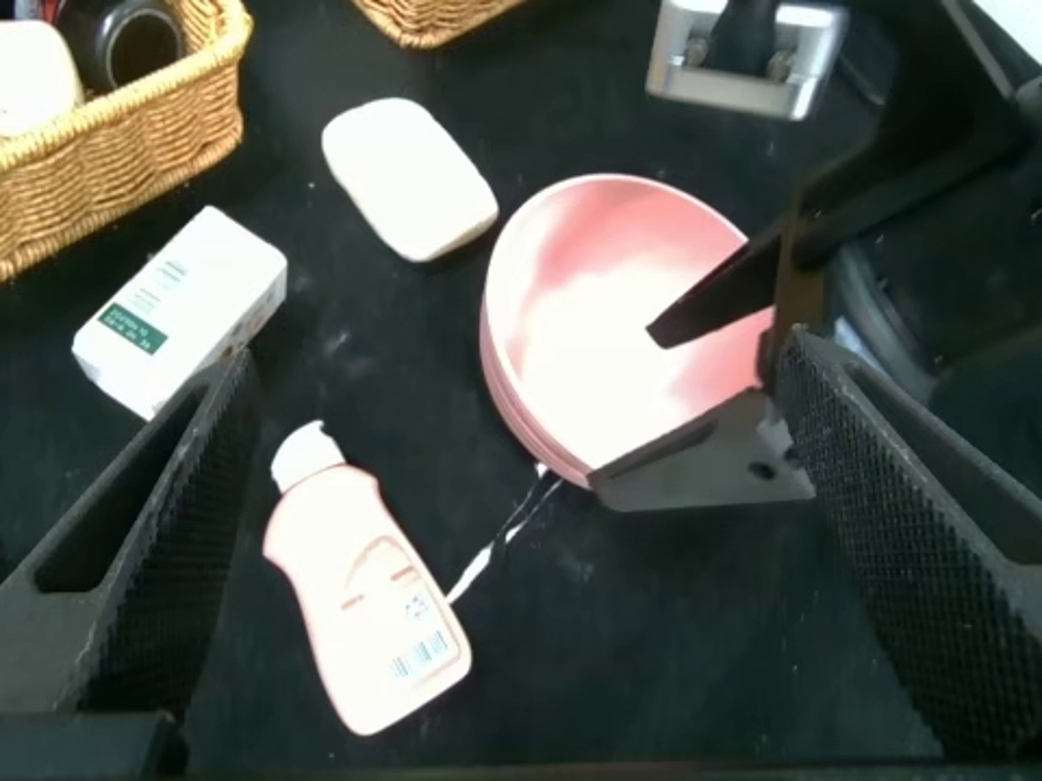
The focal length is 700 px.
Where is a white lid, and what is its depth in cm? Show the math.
Position in the image: (309, 452)
Edge pixels: (272, 470), (332, 440)
Size in pixels = √((332 - 272)² + (470 - 440)²) = 67 px
Physical size ≈ 2.7 cm
Distance = focal length · physical size / size in pixels = 700 · 2.7 / 67 = 28.2 cm
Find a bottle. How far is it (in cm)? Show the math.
Position in the image: (391, 649)
Edge pixels: (279, 450), (418, 705)
Size in pixels = √((418 - 279)² + (705 - 450)²) = 290 px
Physical size ≈ 11.0 cm
Distance = focal length · physical size / size in pixels = 700 · 11.0 / 290 = 26.6 cm
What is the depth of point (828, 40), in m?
0.159
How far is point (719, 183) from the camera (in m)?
0.437
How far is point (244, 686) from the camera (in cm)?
25.8
